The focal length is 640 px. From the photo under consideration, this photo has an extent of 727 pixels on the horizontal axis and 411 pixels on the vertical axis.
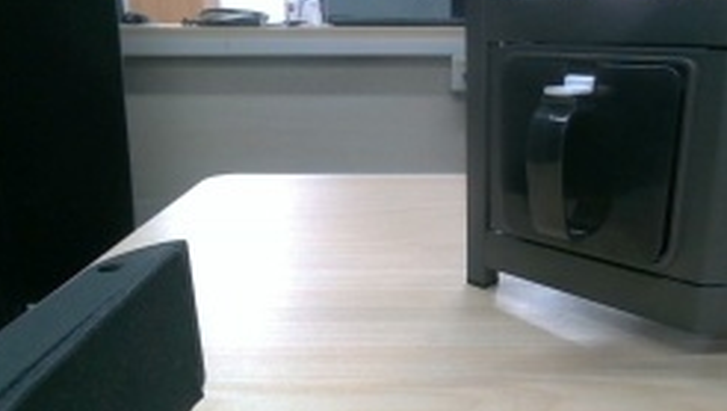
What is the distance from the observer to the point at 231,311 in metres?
0.33

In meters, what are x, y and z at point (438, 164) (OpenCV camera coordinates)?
(0.202, -0.109, 1.689)

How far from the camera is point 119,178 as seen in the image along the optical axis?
1.45m

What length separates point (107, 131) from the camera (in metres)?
1.42

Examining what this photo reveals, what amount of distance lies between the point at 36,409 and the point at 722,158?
23.9 centimetres

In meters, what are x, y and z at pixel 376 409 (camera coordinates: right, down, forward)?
(0.005, 0.076, 0.240)

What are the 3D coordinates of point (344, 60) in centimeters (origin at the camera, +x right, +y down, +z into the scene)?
(-4.3, -35.9, 162.4)

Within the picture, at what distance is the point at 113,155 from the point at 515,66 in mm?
1292

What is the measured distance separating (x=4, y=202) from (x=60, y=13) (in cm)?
40.1

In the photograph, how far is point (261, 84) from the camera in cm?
165.1

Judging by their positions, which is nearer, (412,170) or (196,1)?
(412,170)

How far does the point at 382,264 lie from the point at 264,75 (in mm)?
1322

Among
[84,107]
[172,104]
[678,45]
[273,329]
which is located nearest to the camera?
[678,45]

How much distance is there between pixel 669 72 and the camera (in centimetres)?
23.4

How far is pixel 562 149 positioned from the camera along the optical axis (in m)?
0.25

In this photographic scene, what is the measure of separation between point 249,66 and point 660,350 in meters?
1.48

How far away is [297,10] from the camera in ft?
6.19

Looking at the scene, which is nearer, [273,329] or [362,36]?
[273,329]

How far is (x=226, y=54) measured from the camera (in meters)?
1.63

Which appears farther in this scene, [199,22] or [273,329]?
[199,22]

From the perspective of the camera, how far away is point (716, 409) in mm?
226

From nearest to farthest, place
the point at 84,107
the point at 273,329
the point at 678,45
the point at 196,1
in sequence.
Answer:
the point at 678,45, the point at 273,329, the point at 84,107, the point at 196,1

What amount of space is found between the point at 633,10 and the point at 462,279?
179 mm
